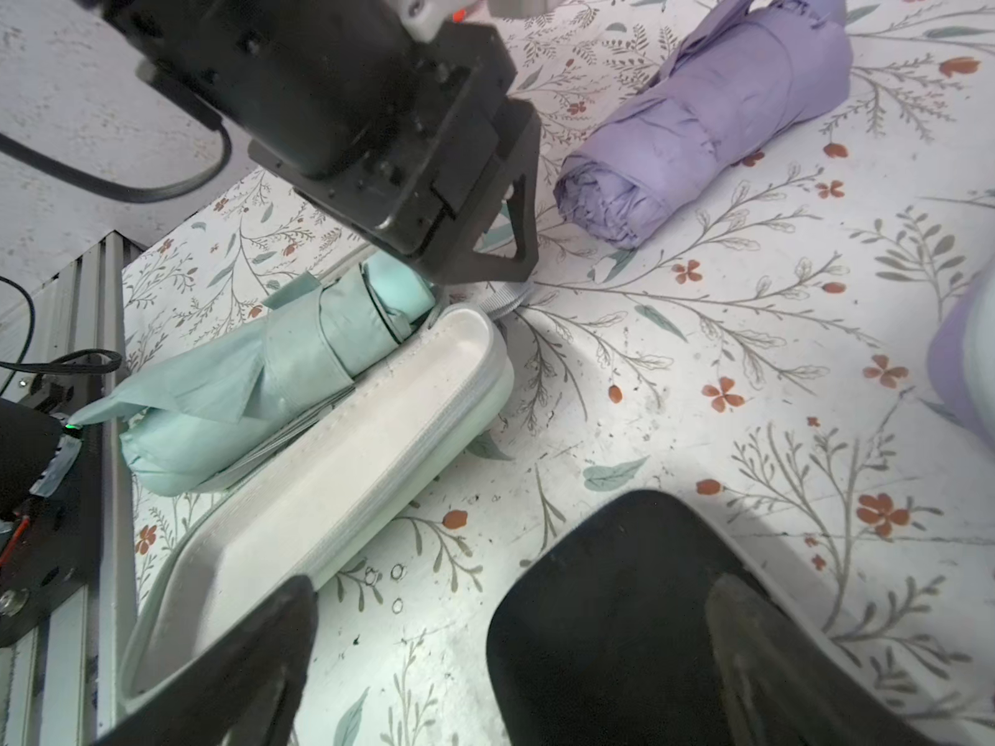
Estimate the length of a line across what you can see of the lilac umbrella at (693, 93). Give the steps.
True size: about 6.5 cm
Edges: (668, 57), (739, 158)
Apparent size = sqrt((739 - 668)^2 + (158 - 57)^2) = 123 px
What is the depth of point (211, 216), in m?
0.411
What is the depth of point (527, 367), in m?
0.204
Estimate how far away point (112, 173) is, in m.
0.451
